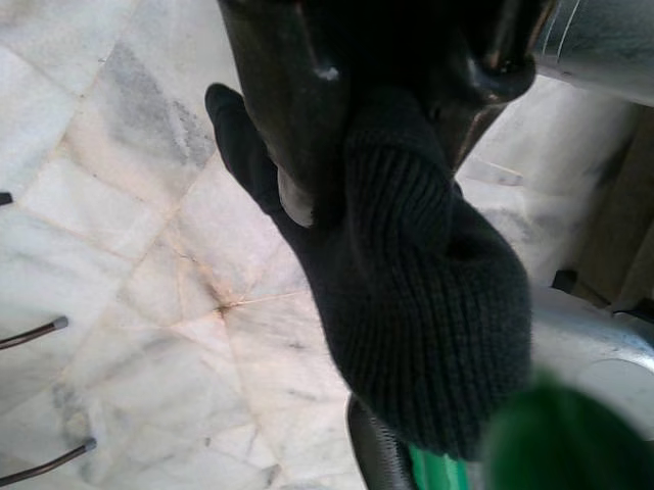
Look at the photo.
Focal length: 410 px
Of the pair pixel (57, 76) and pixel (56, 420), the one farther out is pixel (56, 420).
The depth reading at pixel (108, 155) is 77.1 centimeters.
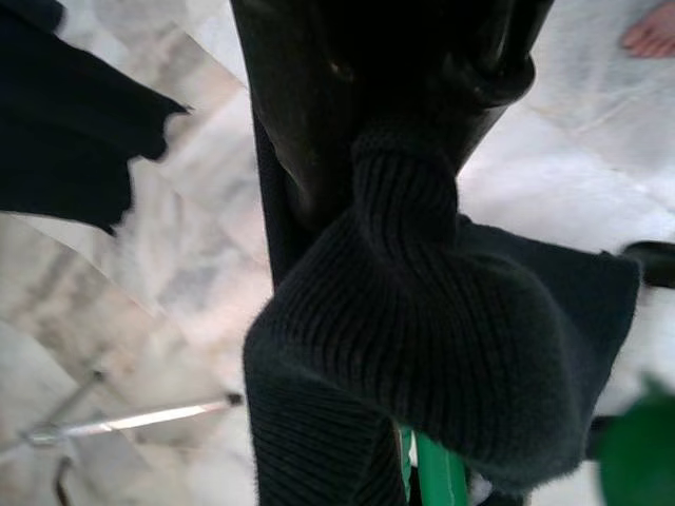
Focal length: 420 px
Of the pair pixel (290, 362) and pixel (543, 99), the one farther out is pixel (543, 99).
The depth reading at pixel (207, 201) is 95.8 centimeters.
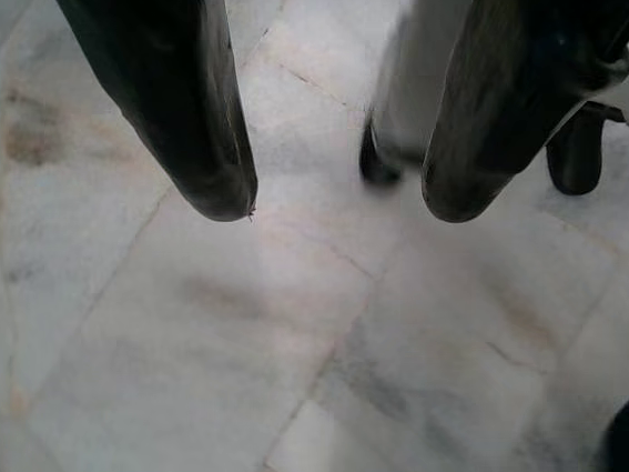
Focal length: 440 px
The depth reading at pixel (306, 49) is 59.0 centimeters.
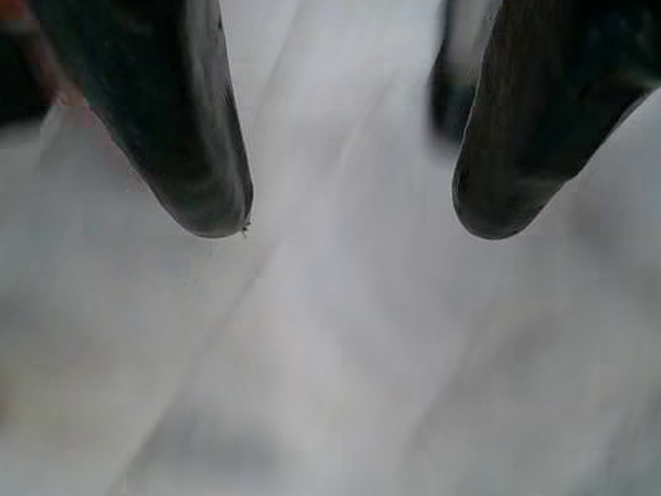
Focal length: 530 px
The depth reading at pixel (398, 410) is 61.1 centimeters.
